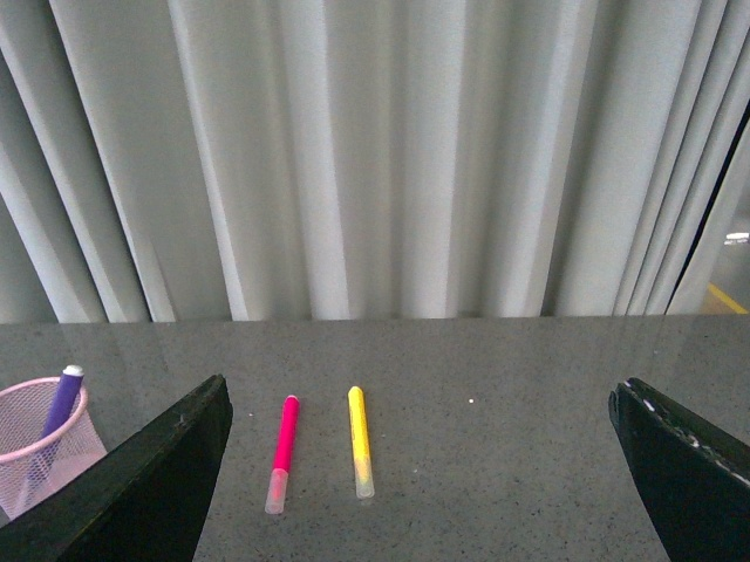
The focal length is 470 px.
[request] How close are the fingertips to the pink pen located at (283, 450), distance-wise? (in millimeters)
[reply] 382 mm
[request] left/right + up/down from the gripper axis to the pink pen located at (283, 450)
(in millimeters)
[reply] Left: 97 mm / down: 289 mm
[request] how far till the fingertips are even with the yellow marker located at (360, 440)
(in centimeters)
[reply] 24.3 cm
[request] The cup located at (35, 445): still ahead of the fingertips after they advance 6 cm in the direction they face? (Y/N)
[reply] Y
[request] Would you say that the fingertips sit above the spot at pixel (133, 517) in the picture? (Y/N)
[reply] Y
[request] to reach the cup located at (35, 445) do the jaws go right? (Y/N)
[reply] N
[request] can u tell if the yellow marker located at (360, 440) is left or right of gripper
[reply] Left
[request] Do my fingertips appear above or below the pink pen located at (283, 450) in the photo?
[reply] Above
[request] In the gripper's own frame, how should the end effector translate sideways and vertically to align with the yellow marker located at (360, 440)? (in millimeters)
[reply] Left: 24 mm / down: 289 mm
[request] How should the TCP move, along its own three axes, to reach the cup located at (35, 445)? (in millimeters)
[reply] Left: 249 mm / down: 192 mm / forward: 150 mm
